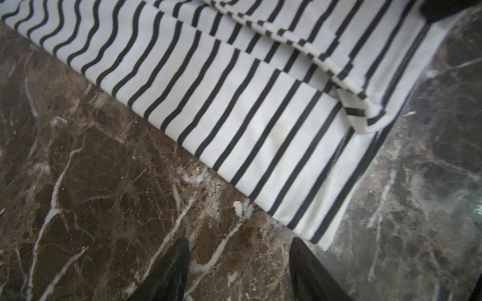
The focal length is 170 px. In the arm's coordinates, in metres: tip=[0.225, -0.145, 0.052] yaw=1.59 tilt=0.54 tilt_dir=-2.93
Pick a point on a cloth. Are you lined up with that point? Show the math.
Cloth: at (277, 85)
Going straight down, the gripper lands at: (245, 217)
Offset right in the image ≈ 0.028 m
Offset up in the image ≈ 0.103 m
Image right, in the arm's axes = (cos(yaw), sin(yaw)) = (cos(1.59), sin(1.59)) = (-0.019, 1.000)
Image up, in the arm's axes = (-sin(yaw), cos(yaw)) = (-1.000, -0.019)
Move = offset right × image right + offset up × image up = 0.028 × (-0.019, 1.000) + 0.103 × (-1.000, -0.019) = (-0.104, 0.026) m
Goal = tip + move = (0.225, -0.145) + (-0.104, 0.026) = (0.121, -0.119) m
Length of the move = √((-0.104)² + 0.026²) = 0.107 m
Lined up (within 0.02 m)? 0.107 ≥ 0.02, so no
